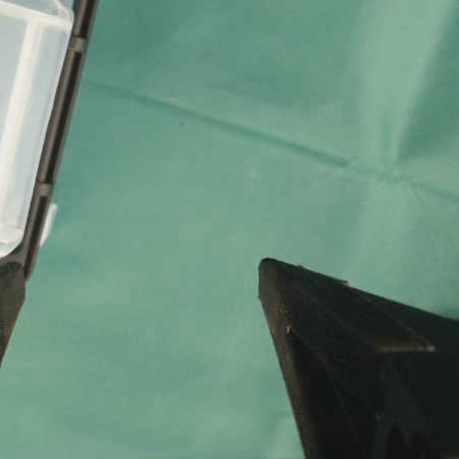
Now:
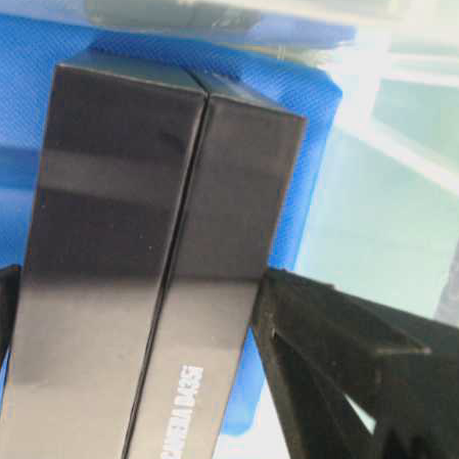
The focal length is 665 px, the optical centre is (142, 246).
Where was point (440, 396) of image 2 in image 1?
on the gripper
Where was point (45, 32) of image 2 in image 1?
out of view
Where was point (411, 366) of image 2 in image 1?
on the gripper
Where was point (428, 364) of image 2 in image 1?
on the gripper
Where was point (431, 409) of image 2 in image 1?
on the gripper
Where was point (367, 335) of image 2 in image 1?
on the gripper
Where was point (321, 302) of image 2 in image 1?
on the gripper
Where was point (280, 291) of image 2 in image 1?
on the gripper
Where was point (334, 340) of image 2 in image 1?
on the gripper
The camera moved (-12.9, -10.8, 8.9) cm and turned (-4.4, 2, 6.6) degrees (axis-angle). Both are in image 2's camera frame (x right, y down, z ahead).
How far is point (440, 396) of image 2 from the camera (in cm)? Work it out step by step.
Match in image 1: it moves with the camera, so can't triangulate
Estimated depth ≈ 8.0 cm
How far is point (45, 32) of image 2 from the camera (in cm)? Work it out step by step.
Match in image 1: out of view, so can't triangulate
Estimated depth ≈ 20.9 cm
